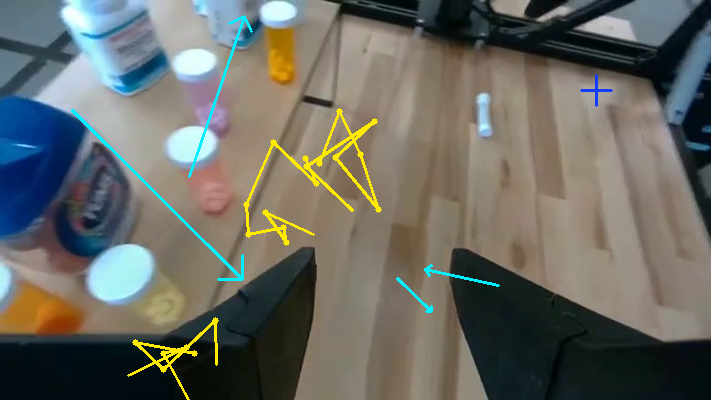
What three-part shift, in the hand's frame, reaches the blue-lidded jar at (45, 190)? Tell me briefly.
The move is 152 millimeters to the left, 5 millimeters up and 57 millimeters forward.
